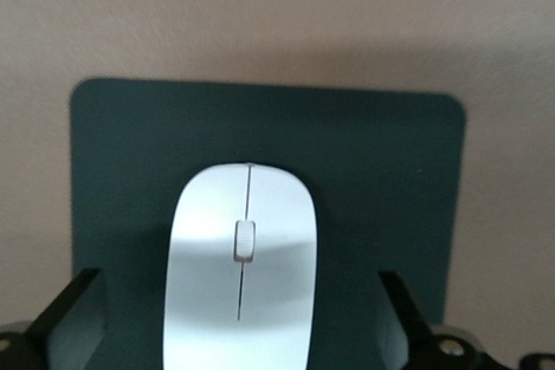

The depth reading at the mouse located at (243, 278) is 17.3 cm.
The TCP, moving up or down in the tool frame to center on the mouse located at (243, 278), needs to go 0.3 cm up.
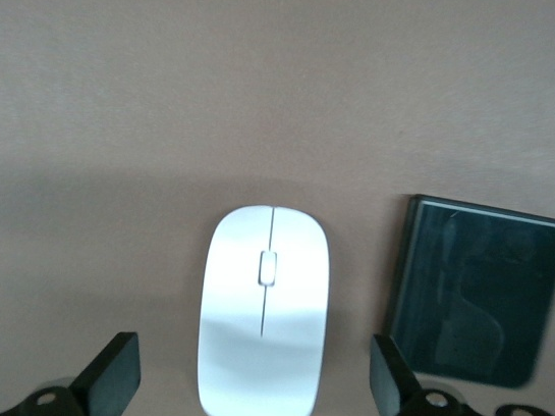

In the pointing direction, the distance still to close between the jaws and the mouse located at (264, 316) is 1.3 cm.
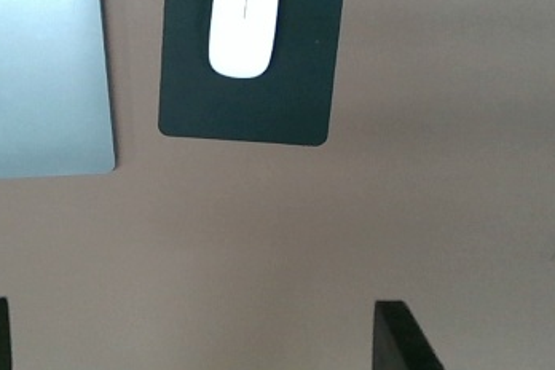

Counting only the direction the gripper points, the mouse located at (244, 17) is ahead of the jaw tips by 39.8 cm.
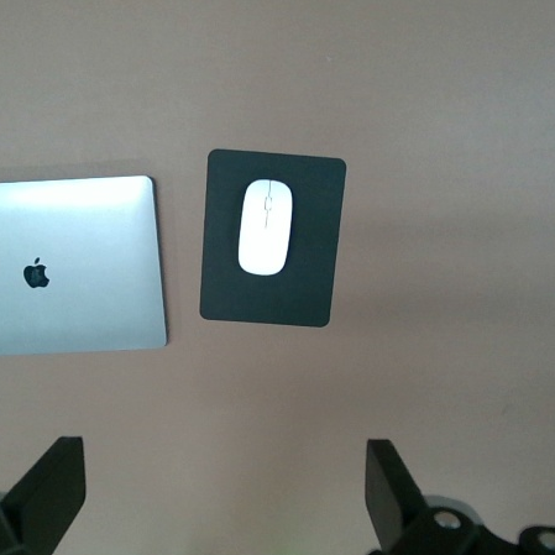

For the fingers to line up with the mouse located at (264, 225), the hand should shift 2.0 cm to the right.
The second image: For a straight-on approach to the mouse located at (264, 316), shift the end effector 0.3 cm to the right and 1.5 cm up.
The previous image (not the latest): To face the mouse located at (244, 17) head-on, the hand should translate 2.3 cm to the right and 10.0 cm up.
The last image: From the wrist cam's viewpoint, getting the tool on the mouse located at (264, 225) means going up.
